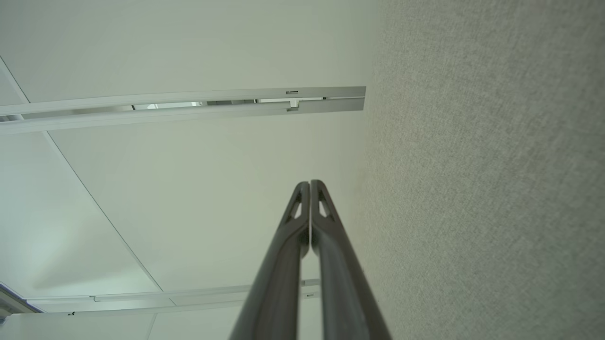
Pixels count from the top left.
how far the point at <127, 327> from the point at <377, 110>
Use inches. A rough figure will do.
Approximately 62 in
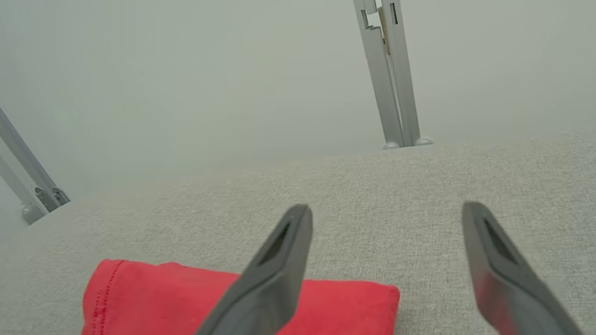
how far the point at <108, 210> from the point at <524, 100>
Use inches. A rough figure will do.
Approximately 27 in
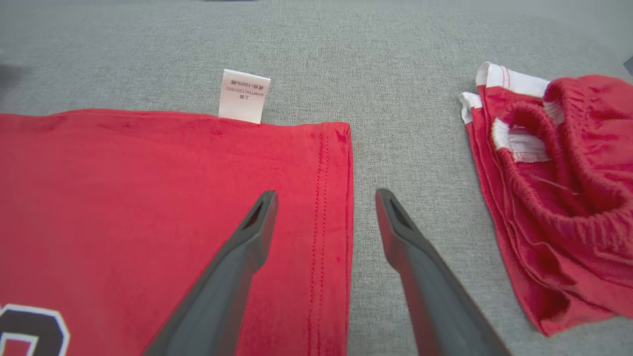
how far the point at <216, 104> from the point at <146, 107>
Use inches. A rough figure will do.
Approximately 2 in
